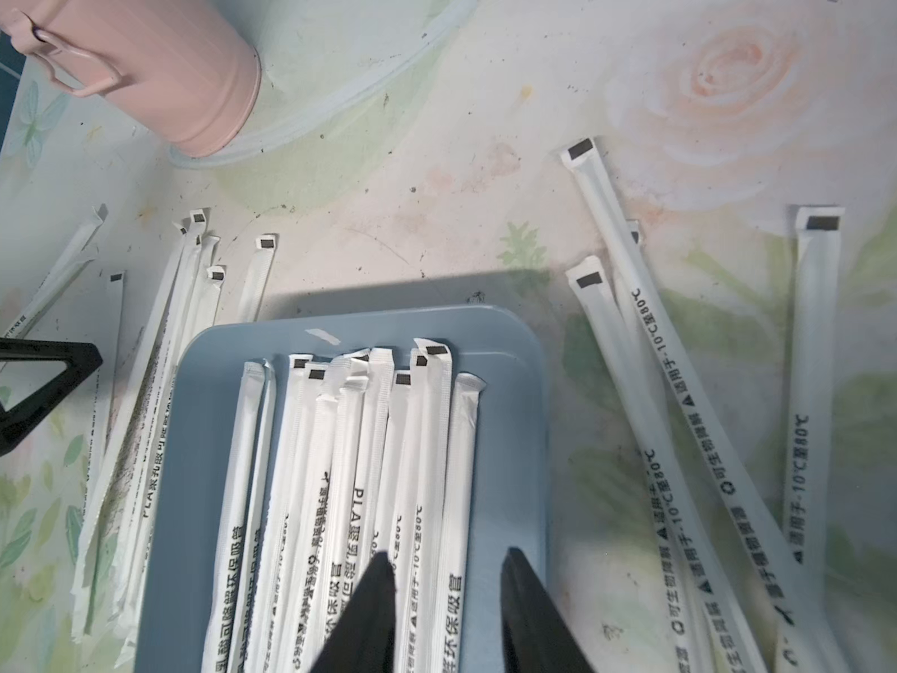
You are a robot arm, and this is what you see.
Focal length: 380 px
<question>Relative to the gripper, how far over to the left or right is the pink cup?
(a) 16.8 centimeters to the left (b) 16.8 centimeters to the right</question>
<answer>(a) 16.8 centimeters to the left</answer>
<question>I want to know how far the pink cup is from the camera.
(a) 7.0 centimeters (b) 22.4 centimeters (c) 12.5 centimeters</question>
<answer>(b) 22.4 centimeters</answer>
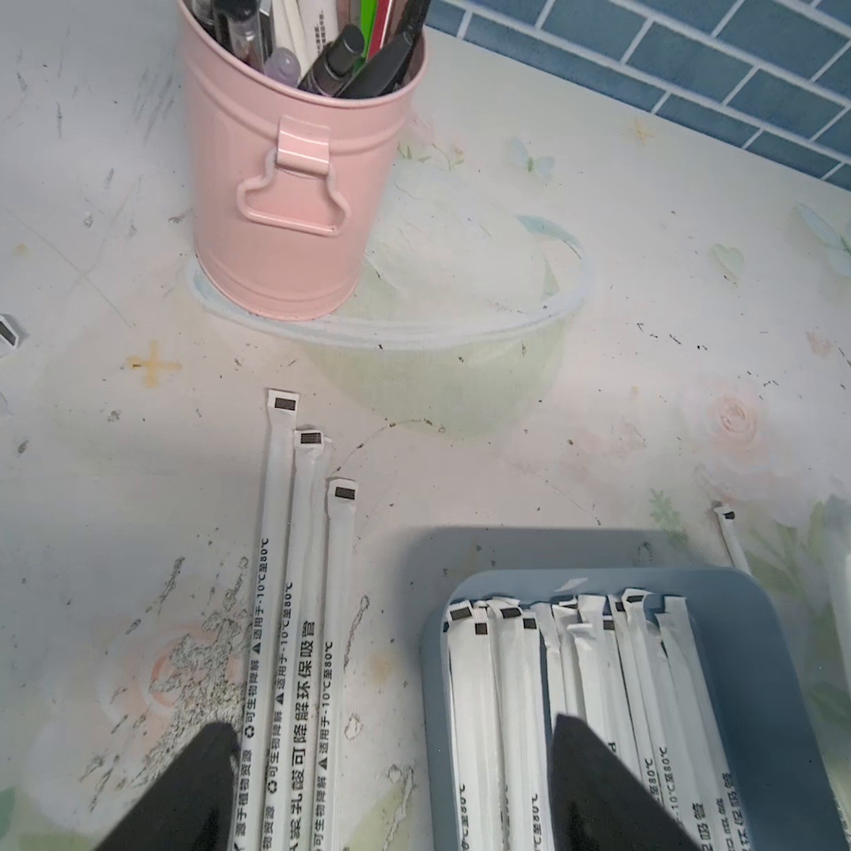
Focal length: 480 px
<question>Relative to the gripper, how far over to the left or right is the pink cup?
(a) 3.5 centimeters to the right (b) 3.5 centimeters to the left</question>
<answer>(b) 3.5 centimeters to the left</answer>
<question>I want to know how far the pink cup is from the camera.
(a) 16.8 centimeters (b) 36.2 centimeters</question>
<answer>(a) 16.8 centimeters</answer>
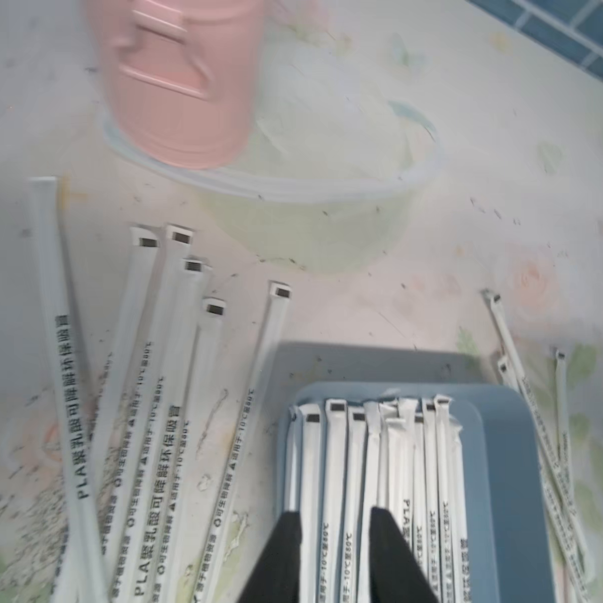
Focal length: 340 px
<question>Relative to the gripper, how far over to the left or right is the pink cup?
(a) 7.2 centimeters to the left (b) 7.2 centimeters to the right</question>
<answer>(a) 7.2 centimeters to the left</answer>
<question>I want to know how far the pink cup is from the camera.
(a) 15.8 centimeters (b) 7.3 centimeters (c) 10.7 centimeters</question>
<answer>(a) 15.8 centimeters</answer>
